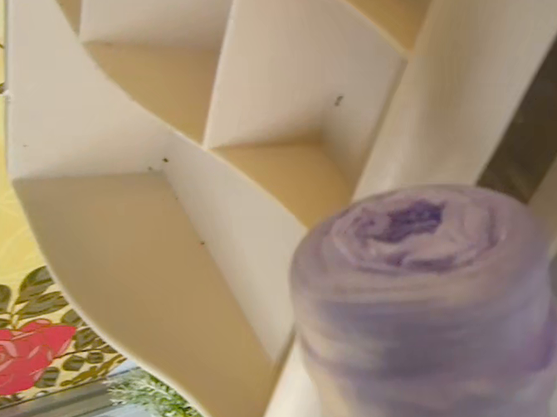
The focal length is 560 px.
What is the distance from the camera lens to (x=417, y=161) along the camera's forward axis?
0.12m

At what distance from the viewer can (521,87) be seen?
10.8cm

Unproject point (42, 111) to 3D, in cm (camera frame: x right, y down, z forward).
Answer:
(-8.4, -3.4, 25.3)

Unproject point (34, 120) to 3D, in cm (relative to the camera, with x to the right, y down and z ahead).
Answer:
(-8.8, -3.1, 25.4)

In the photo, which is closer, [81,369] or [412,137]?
[412,137]

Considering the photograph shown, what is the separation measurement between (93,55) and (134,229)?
8.4 centimetres

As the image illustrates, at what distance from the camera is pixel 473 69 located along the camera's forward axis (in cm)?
10.6

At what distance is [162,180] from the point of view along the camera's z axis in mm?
285

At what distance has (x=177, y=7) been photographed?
0.631 feet

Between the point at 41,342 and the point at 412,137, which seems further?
the point at 41,342

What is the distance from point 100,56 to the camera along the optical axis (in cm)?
19.0

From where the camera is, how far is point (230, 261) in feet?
0.78

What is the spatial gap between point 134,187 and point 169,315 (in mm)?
72

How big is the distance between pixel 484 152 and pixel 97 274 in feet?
0.54

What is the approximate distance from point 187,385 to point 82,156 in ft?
0.37

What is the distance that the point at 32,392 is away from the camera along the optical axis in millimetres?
756

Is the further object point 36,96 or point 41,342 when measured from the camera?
point 41,342
